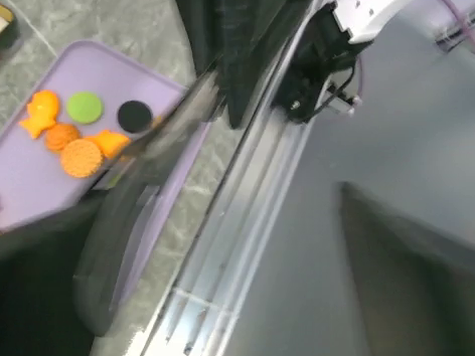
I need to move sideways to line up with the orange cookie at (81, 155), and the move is 0.200 metres left.
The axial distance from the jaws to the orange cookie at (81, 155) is 0.206 metres.
